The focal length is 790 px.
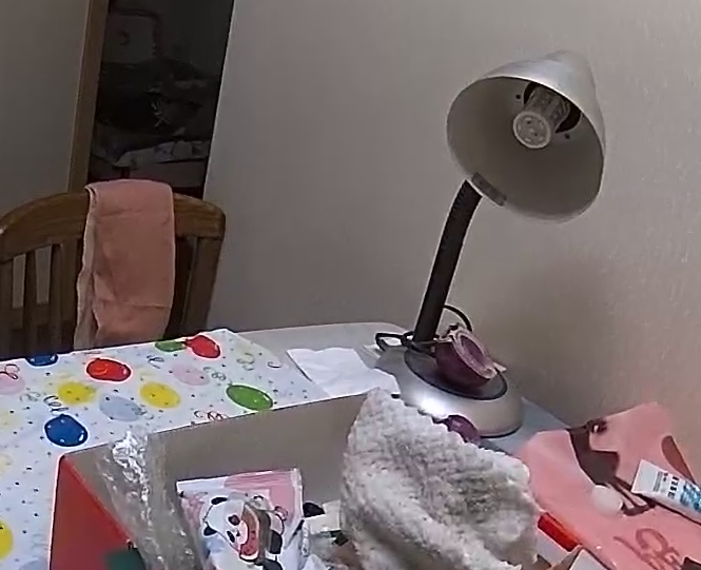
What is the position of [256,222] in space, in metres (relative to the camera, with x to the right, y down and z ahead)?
(-0.155, -0.105, 1.324)

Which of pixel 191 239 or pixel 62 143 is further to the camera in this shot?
pixel 62 143

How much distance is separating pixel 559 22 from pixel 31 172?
1719mm

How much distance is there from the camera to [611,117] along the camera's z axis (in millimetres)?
898

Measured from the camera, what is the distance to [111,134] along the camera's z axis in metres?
3.515

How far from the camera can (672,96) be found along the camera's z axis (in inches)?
33.14

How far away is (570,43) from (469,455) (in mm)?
651

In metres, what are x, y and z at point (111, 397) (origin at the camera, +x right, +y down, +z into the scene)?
(-0.222, 0.104, 0.707)

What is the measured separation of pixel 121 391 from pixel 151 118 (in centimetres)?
307.1

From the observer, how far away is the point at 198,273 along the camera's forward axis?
1375 millimetres

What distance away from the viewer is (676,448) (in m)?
0.852

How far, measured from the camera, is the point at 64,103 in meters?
2.174

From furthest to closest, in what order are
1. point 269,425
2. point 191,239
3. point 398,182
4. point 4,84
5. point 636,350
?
point 4,84, point 191,239, point 398,182, point 636,350, point 269,425

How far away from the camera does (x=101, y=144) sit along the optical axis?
3475 mm

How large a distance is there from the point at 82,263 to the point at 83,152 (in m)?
1.177

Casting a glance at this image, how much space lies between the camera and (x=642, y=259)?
892 mm

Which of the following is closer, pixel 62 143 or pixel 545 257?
pixel 545 257

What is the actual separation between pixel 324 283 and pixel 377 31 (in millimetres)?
397

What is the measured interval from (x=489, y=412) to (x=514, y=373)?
19.5 cm

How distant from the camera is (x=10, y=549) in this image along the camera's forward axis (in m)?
0.484

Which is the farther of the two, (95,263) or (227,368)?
(95,263)

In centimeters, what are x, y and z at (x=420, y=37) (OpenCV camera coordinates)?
(10.9, -34.2, 106.3)

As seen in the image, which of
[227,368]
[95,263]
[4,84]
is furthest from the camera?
[4,84]
